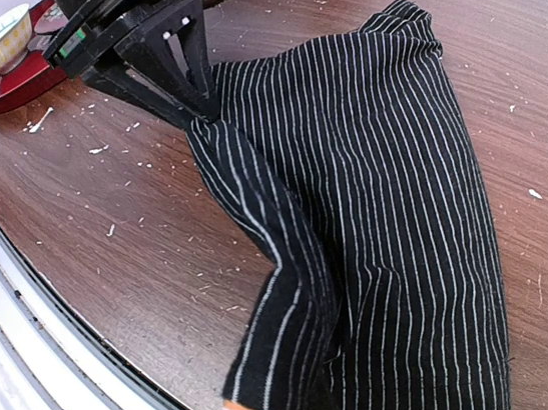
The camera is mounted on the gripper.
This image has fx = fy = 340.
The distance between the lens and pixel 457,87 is 20.1 centimetres.
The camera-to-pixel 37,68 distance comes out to 32.3 centimetres.
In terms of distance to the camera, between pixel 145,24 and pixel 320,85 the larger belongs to pixel 320,85.
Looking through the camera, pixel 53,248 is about 19.3 centimetres away.
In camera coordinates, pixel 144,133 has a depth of 22.6 centimetres.
